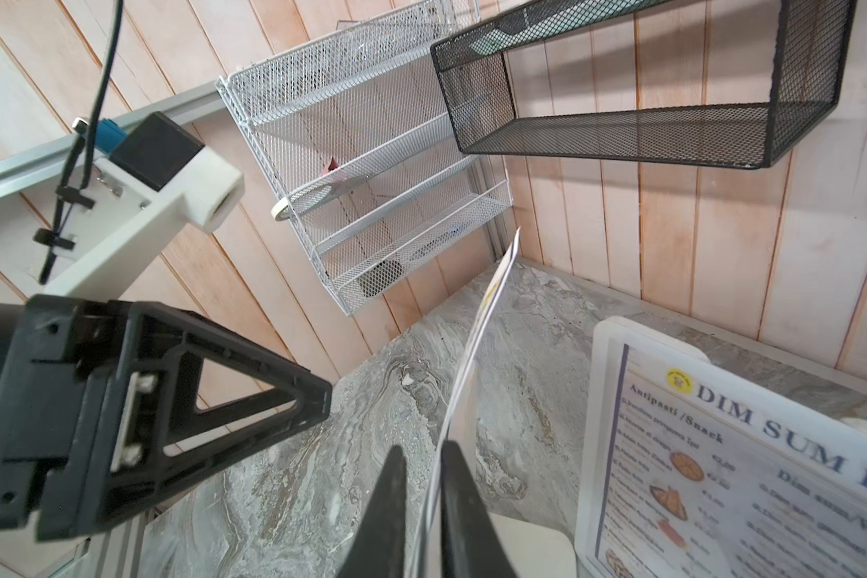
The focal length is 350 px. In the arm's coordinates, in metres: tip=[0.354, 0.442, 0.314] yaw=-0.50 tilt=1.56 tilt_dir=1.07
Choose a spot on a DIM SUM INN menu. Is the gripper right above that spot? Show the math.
DIM SUM INN menu: pixel (733, 487)
Going straight down, the gripper lands: below the picture
Offset right in the picture ≈ 0.119 m
Offset up in the picture ≈ 0.053 m
Picture right, in the arm's axes = (cos(yaw), sin(yaw)) = (cos(-0.50), sin(-0.50)) = (0.878, -0.479)
Picture up, in the arm's axes = (-sin(yaw), cos(yaw)) = (0.479, 0.878)
Move = offset right * picture right + offset up * picture up = 0.119 * (0.878, -0.479) + 0.053 * (0.479, 0.878) = (0.130, -0.010) m
New position = tip + move = (0.354, 0.442) + (0.130, -0.010) = (0.484, 0.432) m
Distance to move = sqrt(0.130^2 + (-0.010)^2) = 0.130 m
Lined up (within 0.02 m)? 0.130 >= 0.02, so no
